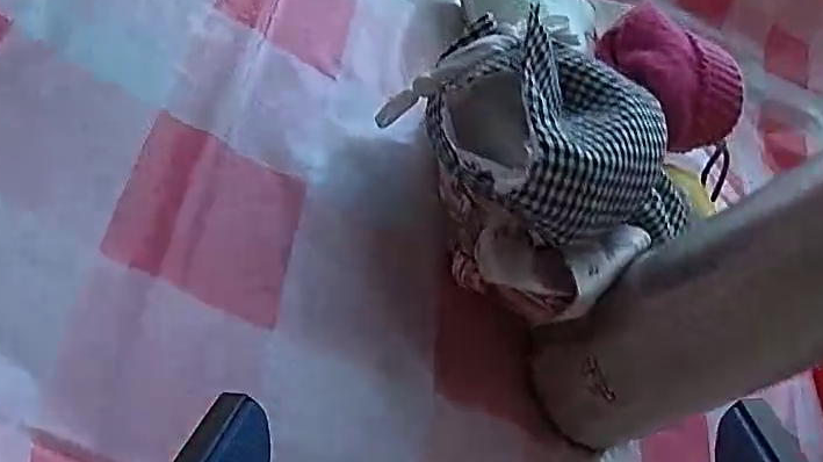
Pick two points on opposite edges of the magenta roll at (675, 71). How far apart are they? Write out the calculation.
Real span ≈ 8.0 cm
Edge pixels: (629, 10), (726, 137)
Span in the image = √((726 − 629)² + (137 − 10)²) = 160 px
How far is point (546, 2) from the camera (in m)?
0.329
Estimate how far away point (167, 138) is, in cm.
20.2
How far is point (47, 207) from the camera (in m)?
0.164
